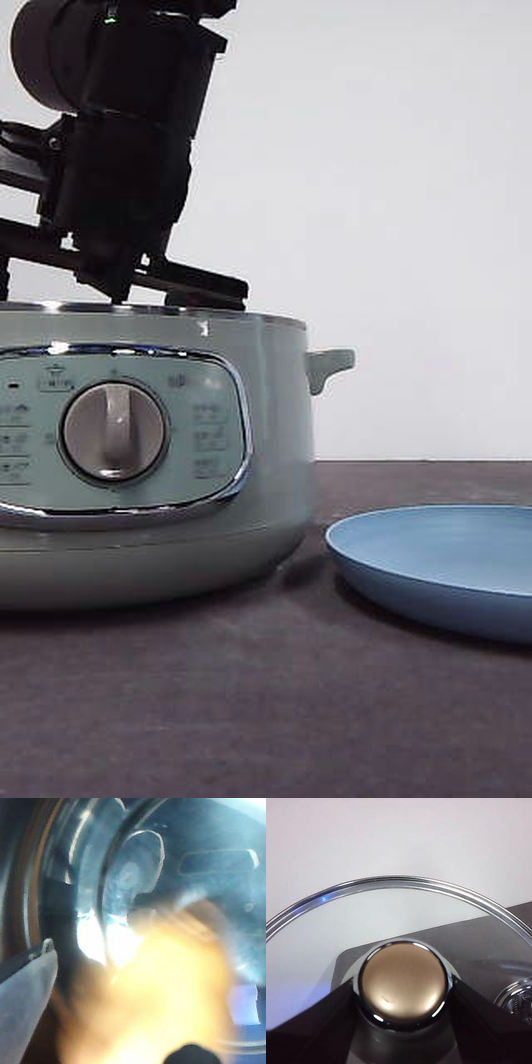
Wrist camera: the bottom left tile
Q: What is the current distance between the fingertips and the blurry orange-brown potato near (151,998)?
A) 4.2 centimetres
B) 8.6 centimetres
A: A
